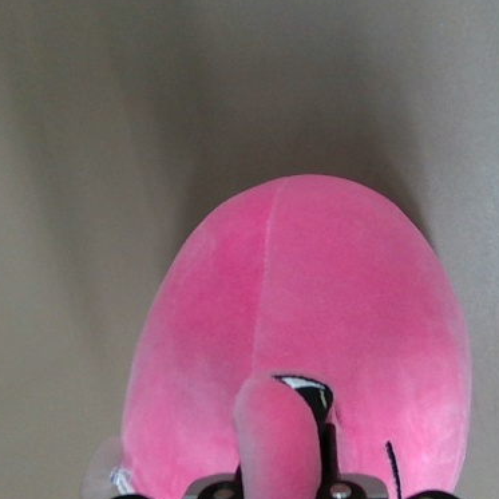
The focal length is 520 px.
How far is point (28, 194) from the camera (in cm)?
31.7
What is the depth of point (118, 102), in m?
0.29
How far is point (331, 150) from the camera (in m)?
0.28
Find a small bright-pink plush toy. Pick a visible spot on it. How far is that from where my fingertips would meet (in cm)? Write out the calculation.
Where the fingertips would meet: pixel (294, 451), depth ≈ 16.4 cm
Small bright-pink plush toy: pixel (308, 280), depth ≈ 18.1 cm
Ahead = object depth − fingertip depth = 18.1 − 16.4 = 1.7 cm
Right of the fingertips ≈ 0.4 cm
Down from the fingertips ≈ -5.4 cm
Straight-line distance = √(ahead² + right² + down²) = √(1.7² + 0.4² + (-5.4)²) = 5.7 cm
